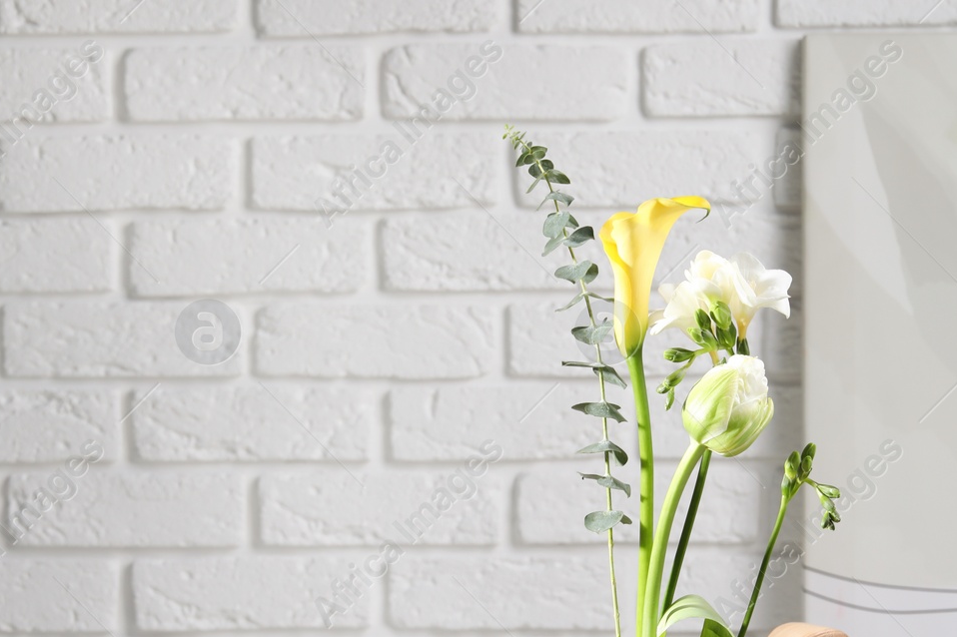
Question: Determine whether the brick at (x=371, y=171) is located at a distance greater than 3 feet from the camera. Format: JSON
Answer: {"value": true}

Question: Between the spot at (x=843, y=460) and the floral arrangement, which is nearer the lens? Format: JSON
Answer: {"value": "floral arrangement"}

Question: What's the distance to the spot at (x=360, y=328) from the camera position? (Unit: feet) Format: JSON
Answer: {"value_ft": 4.9}

